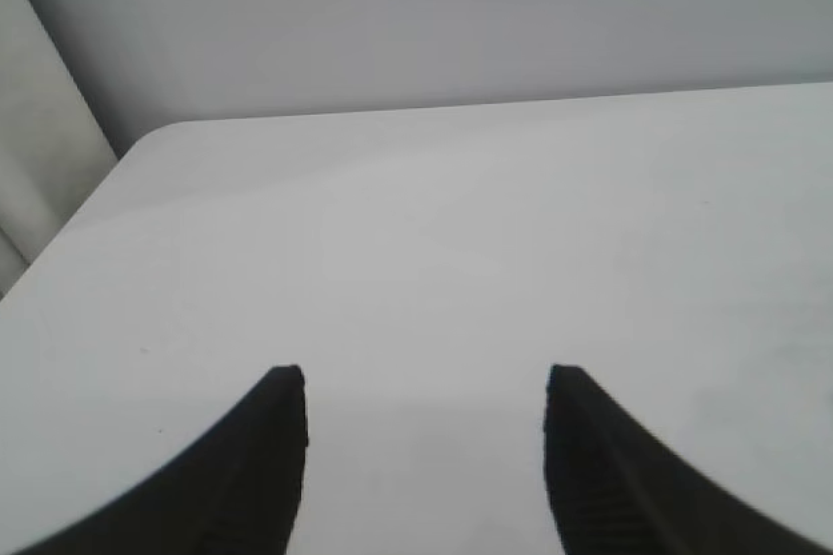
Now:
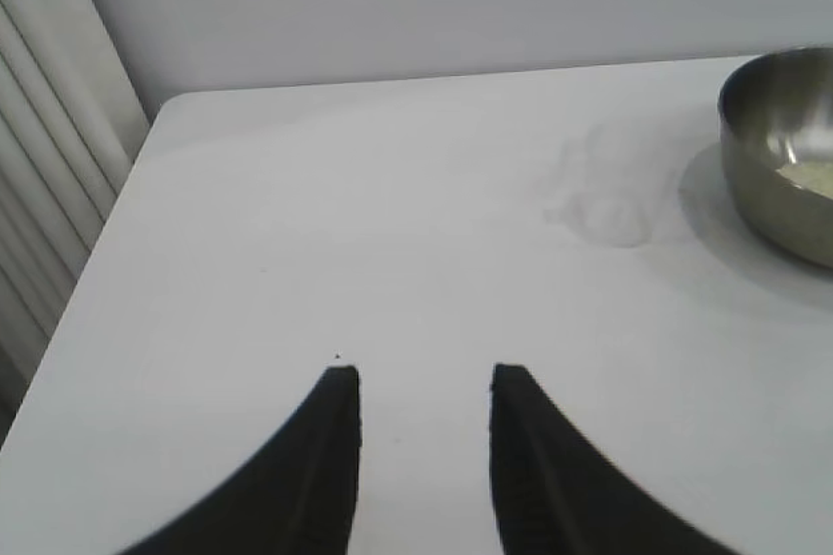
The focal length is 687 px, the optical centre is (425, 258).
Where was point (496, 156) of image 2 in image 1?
[693, 261]
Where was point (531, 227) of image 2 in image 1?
[800, 440]
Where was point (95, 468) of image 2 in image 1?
out of view
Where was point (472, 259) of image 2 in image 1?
hidden
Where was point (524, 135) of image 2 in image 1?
[745, 219]
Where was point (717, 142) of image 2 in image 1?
out of view
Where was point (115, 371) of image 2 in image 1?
out of view
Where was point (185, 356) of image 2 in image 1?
out of view
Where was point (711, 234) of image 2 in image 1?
out of view
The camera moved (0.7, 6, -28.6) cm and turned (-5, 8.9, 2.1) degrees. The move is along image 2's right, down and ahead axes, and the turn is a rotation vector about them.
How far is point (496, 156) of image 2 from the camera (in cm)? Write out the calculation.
In image 1: (693, 261)
Lens distortion: small
With the camera's turn undone = (693, 261) rotated by (5, -8.9, -2.1) degrees = (576, 195)
Disparity in x = 576 - 496 = 80 px
Pixels from centre = 576 - 425 = 151 px
Depth = (focal length * move right - pixels from centre * move ahead) / disparity = (687 * 0.7 - 151 * (-28.6)) / 80 = (480.9 - (-4318.6)) / 80 = 4799.5 / 80 = 60.0 cm
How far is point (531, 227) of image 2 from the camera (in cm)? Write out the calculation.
In image 1: (800, 440)
Lens distortion: small
With the camera's turn undone = (800, 440) rotated by (5, -8.9, -2.1) degrees = (671, 356)
Disparity in x = 671 - 531 = 140 px
Pixels from centre = 671 - 425 = 246 px
Depth = (focal length * move right - pixels from centre * move ahead) / disparity = (687 * 0.7 - 246 * (-28.6)) / 140 = (480.9 - (-7035.6)) / 140 = 7516.5 / 140 = 53.7 cm
